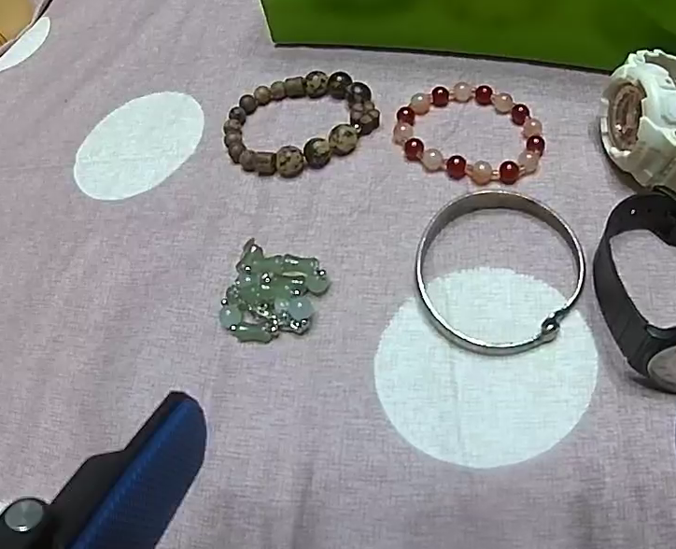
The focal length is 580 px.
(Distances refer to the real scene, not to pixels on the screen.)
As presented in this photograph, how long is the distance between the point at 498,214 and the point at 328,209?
6.5cm

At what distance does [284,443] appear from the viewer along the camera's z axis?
0.585 ft

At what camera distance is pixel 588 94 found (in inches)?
9.00

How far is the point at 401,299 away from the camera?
197 millimetres

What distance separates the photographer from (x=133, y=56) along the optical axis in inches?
11.95

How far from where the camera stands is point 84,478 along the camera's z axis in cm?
8.5

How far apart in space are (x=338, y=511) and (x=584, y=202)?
0.142 meters

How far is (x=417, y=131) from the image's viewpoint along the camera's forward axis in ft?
0.769

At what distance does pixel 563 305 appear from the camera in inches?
7.22

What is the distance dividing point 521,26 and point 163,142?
173 millimetres

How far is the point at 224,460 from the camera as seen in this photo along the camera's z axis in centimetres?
17.9

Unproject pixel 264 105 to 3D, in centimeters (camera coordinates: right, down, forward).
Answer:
(-3.6, -7.8, 26.0)

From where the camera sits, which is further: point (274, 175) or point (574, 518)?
point (274, 175)

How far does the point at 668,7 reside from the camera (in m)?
0.191

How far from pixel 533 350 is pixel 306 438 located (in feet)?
0.257

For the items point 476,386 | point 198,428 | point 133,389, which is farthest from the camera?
point 133,389

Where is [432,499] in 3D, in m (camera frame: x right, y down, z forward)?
(0.026, 0.067, 0.161)

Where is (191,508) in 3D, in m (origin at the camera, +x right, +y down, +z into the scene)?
(-0.050, 0.076, 0.172)

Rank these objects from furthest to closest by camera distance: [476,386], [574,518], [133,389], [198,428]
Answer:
[133,389] → [476,386] → [574,518] → [198,428]

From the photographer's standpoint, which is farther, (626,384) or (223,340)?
(223,340)

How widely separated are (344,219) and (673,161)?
0.411 feet

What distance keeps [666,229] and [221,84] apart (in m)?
0.215

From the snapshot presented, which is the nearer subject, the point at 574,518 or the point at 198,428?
the point at 198,428
